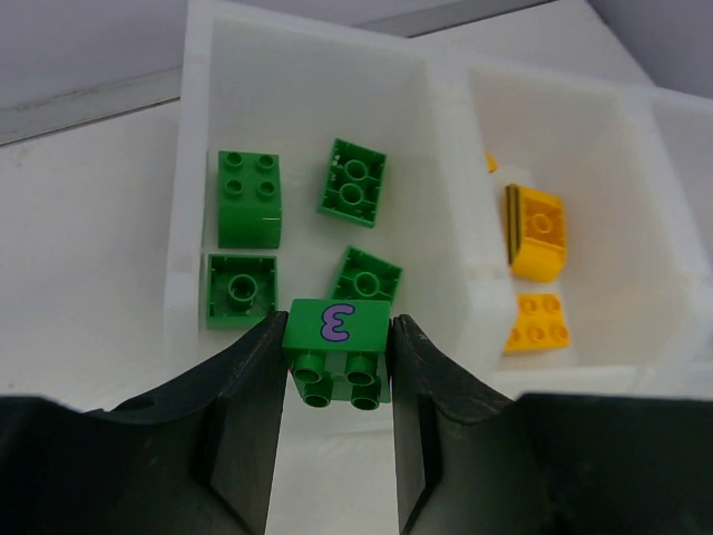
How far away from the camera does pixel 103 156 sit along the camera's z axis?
0.733ft

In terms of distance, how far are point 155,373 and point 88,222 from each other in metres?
0.08

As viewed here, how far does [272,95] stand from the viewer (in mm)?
216

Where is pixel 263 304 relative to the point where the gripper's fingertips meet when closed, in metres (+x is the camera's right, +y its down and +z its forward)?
(-0.035, -0.003, 0.048)

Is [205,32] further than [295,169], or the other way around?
[295,169]

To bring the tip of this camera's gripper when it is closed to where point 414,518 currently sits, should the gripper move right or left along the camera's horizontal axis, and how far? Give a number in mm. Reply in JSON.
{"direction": "right", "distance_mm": 17}

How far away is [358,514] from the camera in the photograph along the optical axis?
202 millimetres

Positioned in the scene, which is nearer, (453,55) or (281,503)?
(281,503)

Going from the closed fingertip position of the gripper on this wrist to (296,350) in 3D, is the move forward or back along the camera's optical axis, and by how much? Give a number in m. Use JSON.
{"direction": "back", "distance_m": 0.023}

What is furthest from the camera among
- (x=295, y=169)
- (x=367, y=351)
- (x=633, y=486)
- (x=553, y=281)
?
(x=553, y=281)

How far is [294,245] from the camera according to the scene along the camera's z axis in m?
0.23

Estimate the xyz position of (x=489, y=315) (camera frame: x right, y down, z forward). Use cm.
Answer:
(5.3, 1.6, 16.8)

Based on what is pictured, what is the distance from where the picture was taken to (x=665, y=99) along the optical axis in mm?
256

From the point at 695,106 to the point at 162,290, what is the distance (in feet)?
1.08

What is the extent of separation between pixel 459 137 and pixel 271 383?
14.0cm

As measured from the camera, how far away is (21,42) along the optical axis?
0.21 metres

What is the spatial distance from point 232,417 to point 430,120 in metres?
0.17

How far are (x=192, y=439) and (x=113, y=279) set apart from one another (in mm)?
173

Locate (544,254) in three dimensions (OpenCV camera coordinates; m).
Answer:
(0.114, -0.012, 0.257)

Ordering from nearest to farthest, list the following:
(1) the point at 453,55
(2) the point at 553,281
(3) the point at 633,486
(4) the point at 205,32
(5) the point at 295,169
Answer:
1. (3) the point at 633,486
2. (4) the point at 205,32
3. (1) the point at 453,55
4. (5) the point at 295,169
5. (2) the point at 553,281

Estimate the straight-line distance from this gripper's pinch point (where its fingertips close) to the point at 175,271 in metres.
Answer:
0.06

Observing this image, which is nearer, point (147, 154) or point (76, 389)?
point (76, 389)

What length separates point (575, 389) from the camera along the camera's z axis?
21.0 centimetres

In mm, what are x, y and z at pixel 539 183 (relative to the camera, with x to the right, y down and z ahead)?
(127, -62, 294)

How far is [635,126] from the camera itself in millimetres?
238

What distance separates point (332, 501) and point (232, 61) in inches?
8.05

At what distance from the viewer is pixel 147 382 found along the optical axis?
194 millimetres
